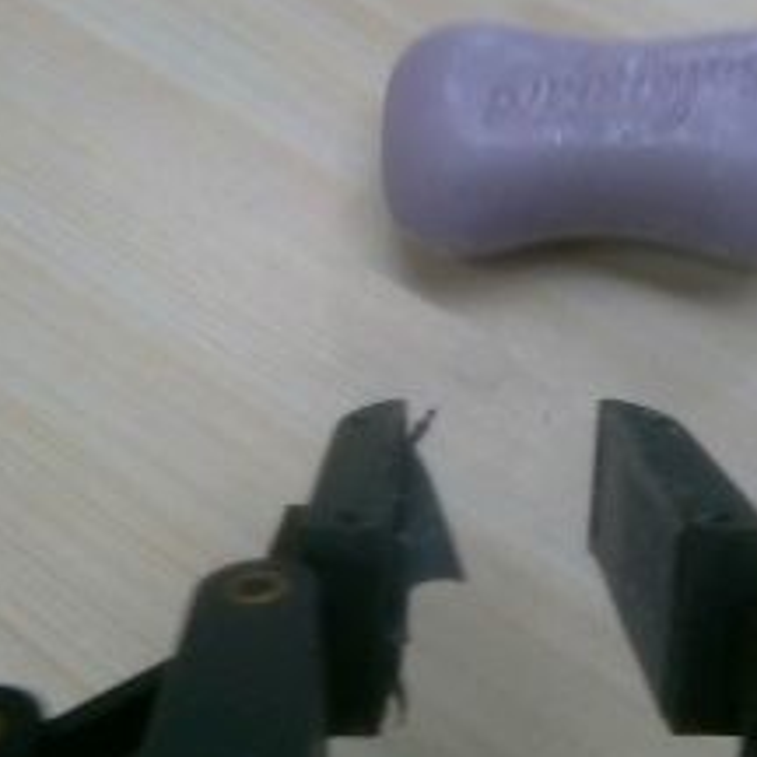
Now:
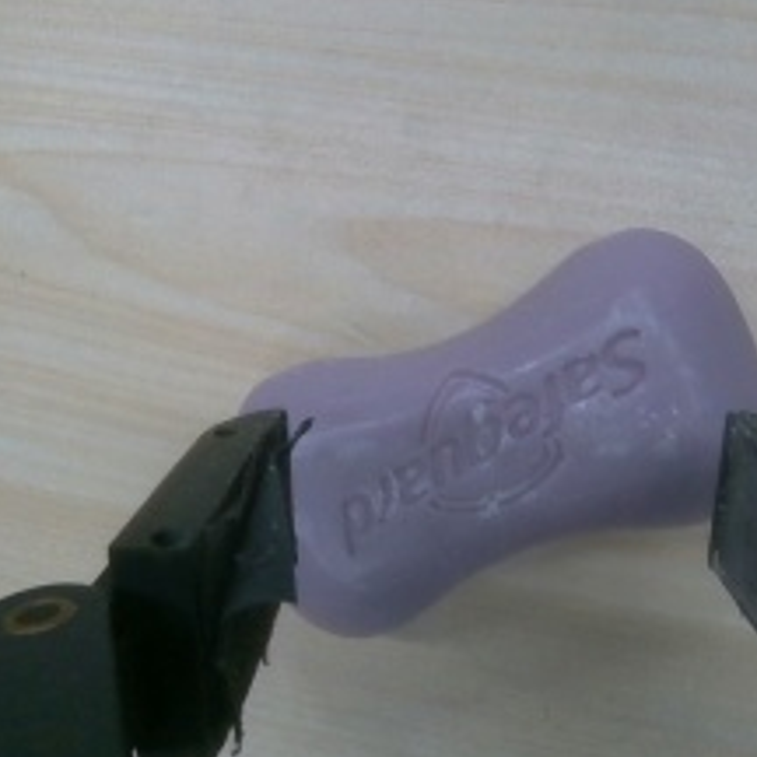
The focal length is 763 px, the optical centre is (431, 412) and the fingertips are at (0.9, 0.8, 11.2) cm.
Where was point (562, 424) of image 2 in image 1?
[694, 95]
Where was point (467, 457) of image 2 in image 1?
[611, 91]
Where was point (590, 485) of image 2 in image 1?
[703, 152]
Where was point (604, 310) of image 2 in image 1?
[752, 37]
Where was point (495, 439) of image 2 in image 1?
[638, 88]
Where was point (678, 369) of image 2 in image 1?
out of view
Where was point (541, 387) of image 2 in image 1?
[686, 67]
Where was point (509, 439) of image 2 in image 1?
[649, 92]
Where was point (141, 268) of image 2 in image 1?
out of view
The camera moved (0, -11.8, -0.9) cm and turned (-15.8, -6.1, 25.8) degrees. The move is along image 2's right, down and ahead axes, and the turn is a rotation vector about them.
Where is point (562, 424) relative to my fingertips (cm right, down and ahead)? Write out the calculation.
Match in image 1: (694, 95)
Lens distortion: small
Without the rotation = (694, 95) rotated by (15.8, 6.1, -25.8) degrees = (588, -337)
Parallax in y = -337 - 424 = -761 px
Pixels from centre = -337 - 412 = -749 px
Depth = (focal length × move down - pixels from centre × move ahead) / parallax = (763 × (-11.8) - (-749) × (-0.9)) / (-761) = (-9003.4 - 674.1) / (-761) = -9677.5 / (-761) = 12.7 cm
Right of the camera = (x - centre x) × depth / focal length = (562 - 431) × 12.7 / 763 = 2.2 cm
Down from the camera = (y - centre y) × depth / focal length = (424 - 412) × 12.7 / 763 = 0.2 cm
Offset = (right, down, depth) - fingertips = (2.2, 0.2, 12.7) - (0.9, 0.8, 11.2) = (1.3, -0.6, 1.5) cm
Would the fingertips close on that exact spot? no
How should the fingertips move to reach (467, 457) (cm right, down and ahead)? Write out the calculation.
Match in image 1: (611, 91)
Lens distortion: small
Without the rotation = (611, 91) rotated by (15.8, 6.1, -25.8) degrees = (492, -285)
Parallax in y = -285 - 457 = -742 px
Pixels from centre = -285 - 412 = -697 px
Depth = (focal length × move down - pixels from centre × move ahead) / parallax = (763 × (-11.8) - (-697) × (-0.9)) / (-742) = (-9003.4 - 627.3) / (-742) = -9630.7 / (-742) = 13.0 cm
Right of the camera = (x - centre x) × depth / focal length = (467 - 431) × 13.0 / 763 = 0.6 cm
Down from the camera = (y - centre y) × depth / focal length = (457 - 412) × 13.0 / 763 = 0.8 cm
Offset = (right, down, depth) - fingertips = (0.6, 0.8, 13.0) - (0.9, 0.8, 11.2) = (-0.3, 0.0, 1.8) cm
Would the fingertips close on that exact spot? no
